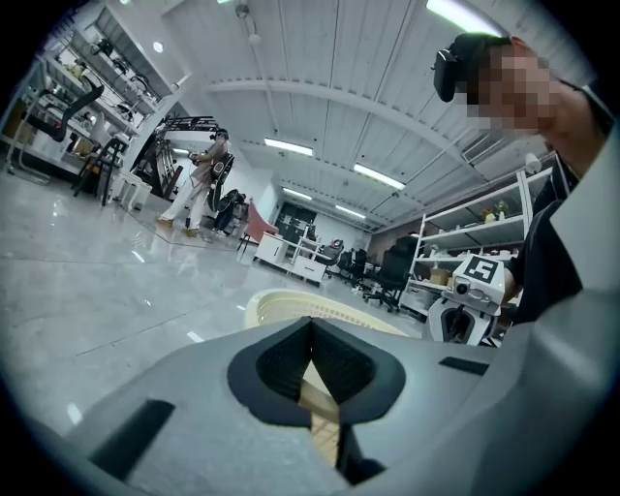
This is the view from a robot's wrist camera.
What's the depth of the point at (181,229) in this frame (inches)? 70.7 in
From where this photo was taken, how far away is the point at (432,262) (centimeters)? 205.8 cm
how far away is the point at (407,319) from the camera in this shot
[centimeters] 178.2 cm
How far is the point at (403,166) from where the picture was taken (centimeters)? 273.4 cm
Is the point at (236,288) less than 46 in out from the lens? yep
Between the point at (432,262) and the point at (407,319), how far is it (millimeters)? 1070 mm
